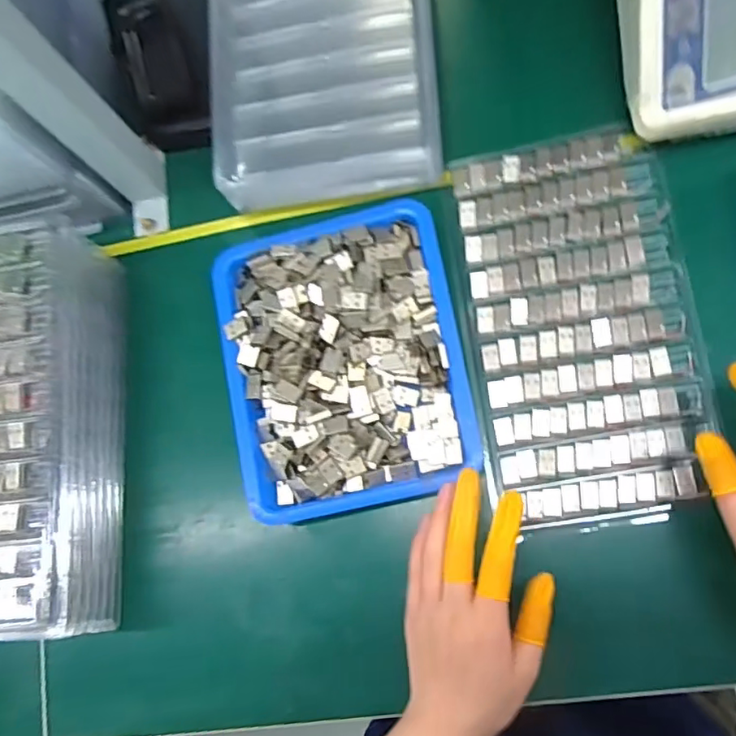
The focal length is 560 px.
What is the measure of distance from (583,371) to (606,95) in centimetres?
24.4

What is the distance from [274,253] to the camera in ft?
1.477

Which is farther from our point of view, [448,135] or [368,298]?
[448,135]

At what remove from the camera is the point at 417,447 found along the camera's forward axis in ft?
1.317

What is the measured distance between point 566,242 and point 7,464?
1.414 feet

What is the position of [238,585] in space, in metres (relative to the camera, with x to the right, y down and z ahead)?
(-0.098, 0.169, 0.418)

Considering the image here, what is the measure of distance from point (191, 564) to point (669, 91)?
0.485 m

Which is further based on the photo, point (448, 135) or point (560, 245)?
point (448, 135)

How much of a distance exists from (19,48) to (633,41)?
0.389m

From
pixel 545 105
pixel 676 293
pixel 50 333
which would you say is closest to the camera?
pixel 676 293

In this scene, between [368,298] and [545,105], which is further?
[545,105]

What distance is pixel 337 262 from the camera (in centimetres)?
43.3

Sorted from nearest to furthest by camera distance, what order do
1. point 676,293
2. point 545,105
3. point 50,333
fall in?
point 676,293, point 50,333, point 545,105

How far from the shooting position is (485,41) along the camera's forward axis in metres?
0.524

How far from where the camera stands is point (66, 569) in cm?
39.1

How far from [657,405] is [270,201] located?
336 millimetres

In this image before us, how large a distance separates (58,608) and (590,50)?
59.0 cm

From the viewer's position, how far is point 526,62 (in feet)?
1.674

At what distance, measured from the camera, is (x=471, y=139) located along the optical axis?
49.8cm

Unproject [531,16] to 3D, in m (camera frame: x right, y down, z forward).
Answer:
(0.143, -0.289, 0.516)

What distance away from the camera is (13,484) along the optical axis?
40.9cm

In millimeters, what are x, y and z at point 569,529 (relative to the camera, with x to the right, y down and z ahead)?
(141, 113, 362)

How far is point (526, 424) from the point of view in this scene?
0.388 metres
